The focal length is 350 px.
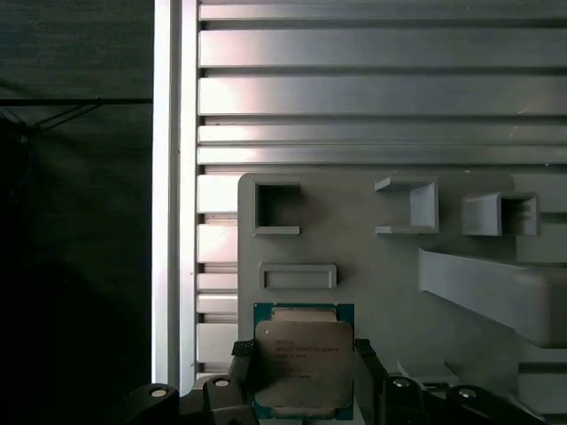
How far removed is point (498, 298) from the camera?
0.171 metres

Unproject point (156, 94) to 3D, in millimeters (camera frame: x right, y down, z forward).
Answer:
(-102, -100, 286)

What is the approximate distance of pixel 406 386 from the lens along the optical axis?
108 millimetres

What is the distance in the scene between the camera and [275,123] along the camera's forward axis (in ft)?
0.940

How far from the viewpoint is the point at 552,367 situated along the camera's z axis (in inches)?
10.85

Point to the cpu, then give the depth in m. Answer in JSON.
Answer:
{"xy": [304, 363], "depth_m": 0.151}

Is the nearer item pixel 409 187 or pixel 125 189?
pixel 409 187

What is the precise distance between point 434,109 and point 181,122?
0.206 m

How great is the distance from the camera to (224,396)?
100 mm

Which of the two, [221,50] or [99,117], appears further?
[99,117]

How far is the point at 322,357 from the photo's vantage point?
15.1 cm

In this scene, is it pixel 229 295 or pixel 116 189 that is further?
pixel 116 189

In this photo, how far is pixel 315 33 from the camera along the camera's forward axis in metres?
0.286

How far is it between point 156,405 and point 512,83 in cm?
33.0

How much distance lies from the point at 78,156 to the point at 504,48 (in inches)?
47.47

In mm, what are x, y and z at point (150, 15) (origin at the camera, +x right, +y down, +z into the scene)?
(-437, -667, 1157)

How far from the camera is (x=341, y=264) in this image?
10.76 inches

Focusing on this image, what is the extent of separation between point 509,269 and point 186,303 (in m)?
0.224
